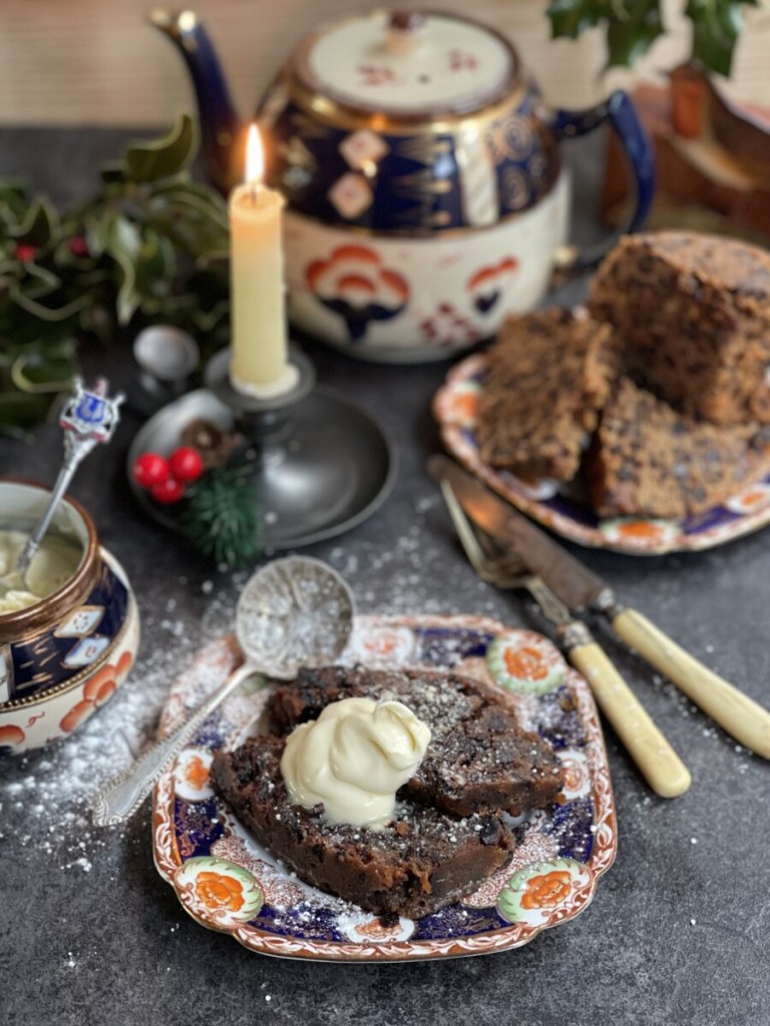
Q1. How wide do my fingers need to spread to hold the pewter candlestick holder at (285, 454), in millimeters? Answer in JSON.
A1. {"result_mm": 111}

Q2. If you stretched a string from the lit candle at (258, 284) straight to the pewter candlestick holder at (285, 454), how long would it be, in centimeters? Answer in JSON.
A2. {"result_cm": 10.7}

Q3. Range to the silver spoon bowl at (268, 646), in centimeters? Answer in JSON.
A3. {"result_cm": 74.0}

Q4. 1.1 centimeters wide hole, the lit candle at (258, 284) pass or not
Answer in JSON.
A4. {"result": false}

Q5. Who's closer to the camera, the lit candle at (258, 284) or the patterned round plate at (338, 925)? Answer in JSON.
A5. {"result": "patterned round plate"}

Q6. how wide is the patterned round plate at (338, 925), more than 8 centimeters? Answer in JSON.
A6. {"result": true}

